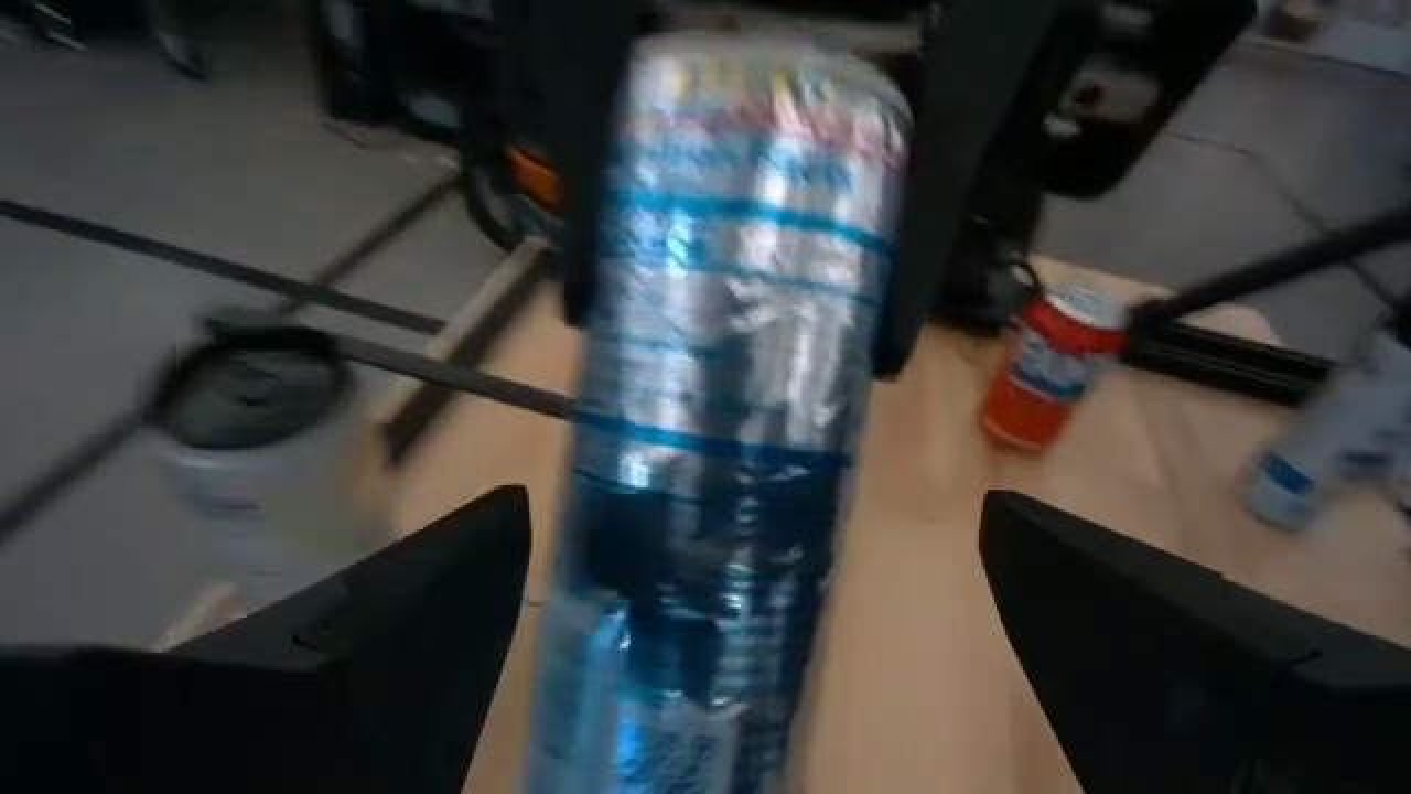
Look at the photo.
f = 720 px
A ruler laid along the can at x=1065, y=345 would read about 12.7 centimetres.
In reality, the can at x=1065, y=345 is 6.1 centimetres wide.
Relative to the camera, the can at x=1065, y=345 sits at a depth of 48.3 centimetres.
